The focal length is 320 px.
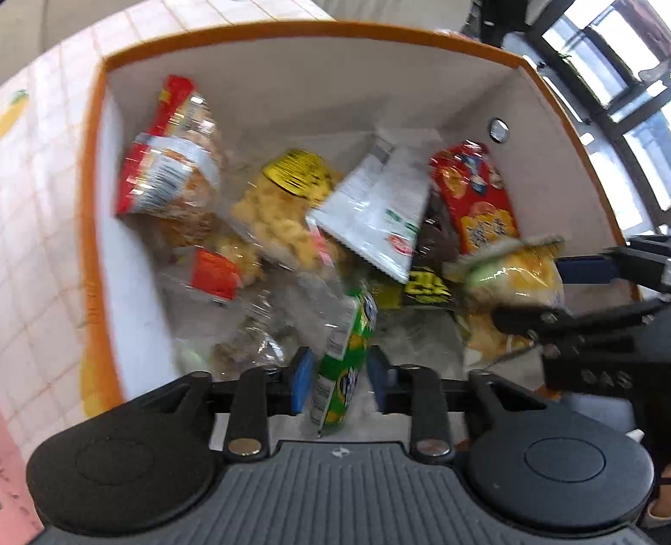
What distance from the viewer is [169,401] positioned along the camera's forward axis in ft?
0.26

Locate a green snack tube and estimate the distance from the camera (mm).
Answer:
(345, 359), 153 mm

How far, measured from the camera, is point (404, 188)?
0.21 meters

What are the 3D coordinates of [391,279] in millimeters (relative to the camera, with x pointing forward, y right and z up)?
(182, 33, -4)

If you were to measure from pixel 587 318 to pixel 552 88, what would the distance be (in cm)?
201.8

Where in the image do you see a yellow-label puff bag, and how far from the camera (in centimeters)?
[291, 197], 16.5 centimeters

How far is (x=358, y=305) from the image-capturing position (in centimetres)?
16.2

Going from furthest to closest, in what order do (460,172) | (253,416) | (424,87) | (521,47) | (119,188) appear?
(521,47) → (460,172) → (424,87) → (119,188) → (253,416)

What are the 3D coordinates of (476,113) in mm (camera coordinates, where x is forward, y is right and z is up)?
(249, 131, 149)

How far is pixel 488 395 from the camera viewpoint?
0.08 meters

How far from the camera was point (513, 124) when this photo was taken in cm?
22.3

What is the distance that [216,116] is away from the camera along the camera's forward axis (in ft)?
0.56

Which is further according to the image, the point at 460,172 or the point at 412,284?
the point at 460,172

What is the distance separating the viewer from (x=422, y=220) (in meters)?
0.21

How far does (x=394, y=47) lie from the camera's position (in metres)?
0.15

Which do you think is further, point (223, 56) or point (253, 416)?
point (223, 56)

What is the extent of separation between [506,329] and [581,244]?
0.12 meters

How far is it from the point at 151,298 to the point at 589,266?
27.3 centimetres

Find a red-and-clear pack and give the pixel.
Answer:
(171,172)

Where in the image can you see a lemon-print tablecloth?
(34,172)

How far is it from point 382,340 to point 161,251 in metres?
0.15

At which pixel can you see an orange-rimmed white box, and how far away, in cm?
(295, 68), 15.5 cm
